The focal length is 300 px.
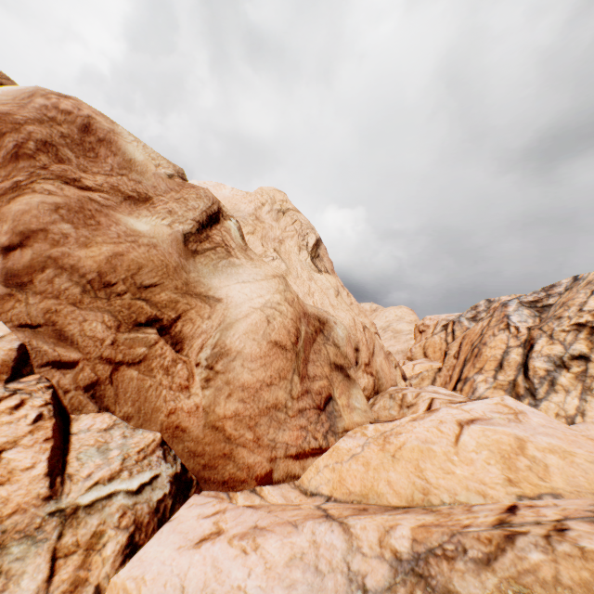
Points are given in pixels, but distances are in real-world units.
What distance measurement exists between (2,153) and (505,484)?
641 inches

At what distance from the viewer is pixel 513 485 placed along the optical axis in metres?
6.99

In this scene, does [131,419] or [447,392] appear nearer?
[131,419]

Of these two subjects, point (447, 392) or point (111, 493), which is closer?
point (111, 493)

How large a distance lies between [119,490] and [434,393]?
10702 millimetres

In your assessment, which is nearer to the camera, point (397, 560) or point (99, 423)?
point (397, 560)

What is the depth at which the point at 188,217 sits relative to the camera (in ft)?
34.9

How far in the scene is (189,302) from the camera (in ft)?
31.7

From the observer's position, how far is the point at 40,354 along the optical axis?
306 inches

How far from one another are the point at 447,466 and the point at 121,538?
7864mm

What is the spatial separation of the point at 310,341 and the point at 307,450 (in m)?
3.88

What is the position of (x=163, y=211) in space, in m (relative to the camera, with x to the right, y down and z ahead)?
(-4.65, -3.00, 10.38)

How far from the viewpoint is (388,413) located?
41.5 feet

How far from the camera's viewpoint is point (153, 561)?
6039 mm

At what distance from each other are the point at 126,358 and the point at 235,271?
4480mm

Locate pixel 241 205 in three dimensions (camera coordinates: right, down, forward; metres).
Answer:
(-3.80, -6.29, 20.44)

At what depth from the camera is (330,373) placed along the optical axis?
39.2 ft

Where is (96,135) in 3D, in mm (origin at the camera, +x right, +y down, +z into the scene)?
(-7066, -5689, 10492)

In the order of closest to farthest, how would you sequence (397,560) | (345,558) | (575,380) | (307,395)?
(397,560), (345,558), (307,395), (575,380)

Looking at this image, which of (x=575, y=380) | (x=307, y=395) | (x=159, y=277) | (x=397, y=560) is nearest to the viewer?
(x=397, y=560)

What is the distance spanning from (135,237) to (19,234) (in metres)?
2.83

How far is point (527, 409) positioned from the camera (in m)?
9.24

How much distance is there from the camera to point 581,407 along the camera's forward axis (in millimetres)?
15469
